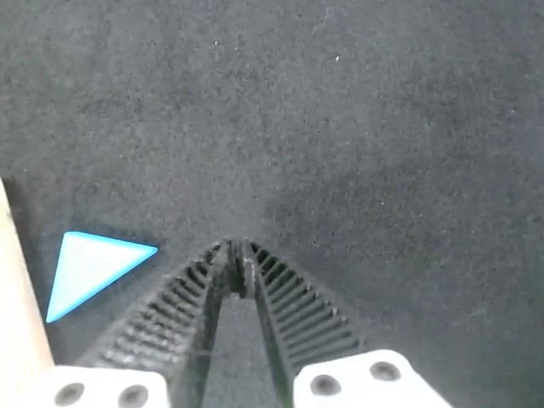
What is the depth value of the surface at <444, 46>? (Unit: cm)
14.6 cm.
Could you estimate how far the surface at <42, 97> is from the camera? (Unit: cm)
15.2 cm.
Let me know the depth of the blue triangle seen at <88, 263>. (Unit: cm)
14.1 cm.
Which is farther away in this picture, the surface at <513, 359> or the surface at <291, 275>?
The surface at <513, 359>.
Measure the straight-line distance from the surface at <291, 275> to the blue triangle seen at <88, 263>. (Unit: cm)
8.0 cm.
